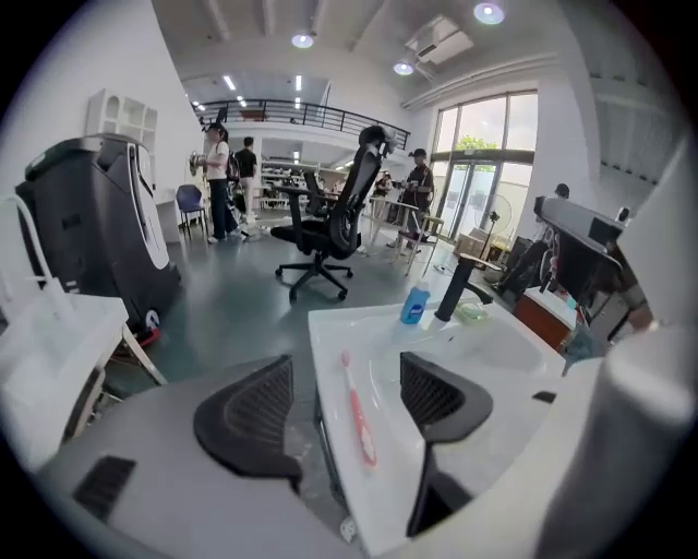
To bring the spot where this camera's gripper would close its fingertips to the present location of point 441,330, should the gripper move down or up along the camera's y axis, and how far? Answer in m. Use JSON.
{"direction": "down", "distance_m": 0.081}

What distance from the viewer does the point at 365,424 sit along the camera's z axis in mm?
173

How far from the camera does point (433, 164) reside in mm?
4655

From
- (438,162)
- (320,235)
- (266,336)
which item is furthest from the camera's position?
(438,162)

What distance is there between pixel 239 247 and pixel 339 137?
17.484ft

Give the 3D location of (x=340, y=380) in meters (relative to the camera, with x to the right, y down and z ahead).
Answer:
(-0.011, 0.162, 0.230)

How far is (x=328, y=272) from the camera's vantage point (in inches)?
50.38

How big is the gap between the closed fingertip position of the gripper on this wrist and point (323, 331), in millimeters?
221

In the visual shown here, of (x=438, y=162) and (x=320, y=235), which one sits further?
(x=438, y=162)

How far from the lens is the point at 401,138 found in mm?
4992

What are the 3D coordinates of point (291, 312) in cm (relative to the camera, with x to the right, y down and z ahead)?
(-36.8, 23.9, 103.3)

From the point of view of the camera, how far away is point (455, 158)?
378.9 cm

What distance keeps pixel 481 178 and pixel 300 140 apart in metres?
5.562

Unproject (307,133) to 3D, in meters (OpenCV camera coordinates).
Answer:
(-1.340, -4.693, 4.309)

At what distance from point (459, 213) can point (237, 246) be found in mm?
5344

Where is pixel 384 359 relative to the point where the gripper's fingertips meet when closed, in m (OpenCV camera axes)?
(0.060, 0.102, 0.173)

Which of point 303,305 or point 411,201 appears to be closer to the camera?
point 303,305

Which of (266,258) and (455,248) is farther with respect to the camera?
(455,248)

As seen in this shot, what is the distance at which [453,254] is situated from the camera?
3.330 metres

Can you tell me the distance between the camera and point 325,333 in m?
0.313

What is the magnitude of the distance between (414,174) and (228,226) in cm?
299.0

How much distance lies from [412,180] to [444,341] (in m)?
2.535

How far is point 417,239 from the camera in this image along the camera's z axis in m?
1.718

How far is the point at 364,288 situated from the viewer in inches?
57.21

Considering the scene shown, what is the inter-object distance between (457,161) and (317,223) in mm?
5265

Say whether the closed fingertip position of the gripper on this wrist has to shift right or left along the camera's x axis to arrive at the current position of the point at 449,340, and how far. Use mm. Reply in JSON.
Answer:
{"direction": "right", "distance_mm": 249}

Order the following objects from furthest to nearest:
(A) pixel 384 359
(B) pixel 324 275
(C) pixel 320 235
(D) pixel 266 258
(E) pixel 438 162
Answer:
(E) pixel 438 162 > (D) pixel 266 258 > (B) pixel 324 275 > (C) pixel 320 235 > (A) pixel 384 359
